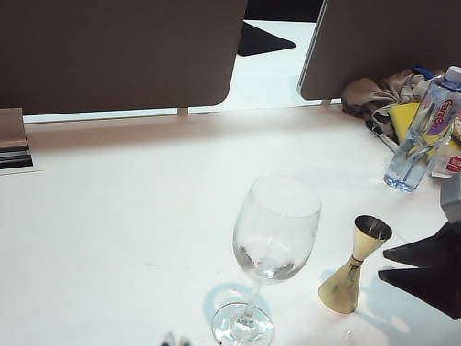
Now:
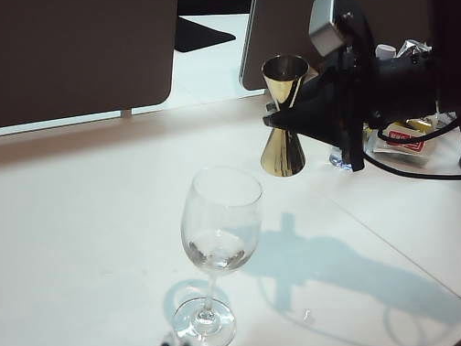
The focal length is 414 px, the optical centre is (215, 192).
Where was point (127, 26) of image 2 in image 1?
[195, 26]
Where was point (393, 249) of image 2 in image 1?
hidden
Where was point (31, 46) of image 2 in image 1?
[103, 38]
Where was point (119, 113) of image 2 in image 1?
[176, 110]
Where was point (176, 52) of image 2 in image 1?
[237, 57]
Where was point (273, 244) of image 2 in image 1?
[319, 259]
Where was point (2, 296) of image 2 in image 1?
[52, 275]
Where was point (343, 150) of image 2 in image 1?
moved
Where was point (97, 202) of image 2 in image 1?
[148, 195]
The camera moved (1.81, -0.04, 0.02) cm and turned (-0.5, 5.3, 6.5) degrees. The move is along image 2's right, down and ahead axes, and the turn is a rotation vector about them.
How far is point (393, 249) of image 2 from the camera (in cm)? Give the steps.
In image 1: hidden, so can't triangulate
Depth by eye ≈ 65.1 cm
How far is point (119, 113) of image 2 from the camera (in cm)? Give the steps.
In image 1: (176, 110)
Lens distortion: small
With the camera's turn undone = (176, 110) rotated by (0.5, -5.3, -6.5) degrees = (127, 112)
Shift in x = 127 − 119 = 8 px, too small to triangulate
Depth by eye ≈ 90.3 cm
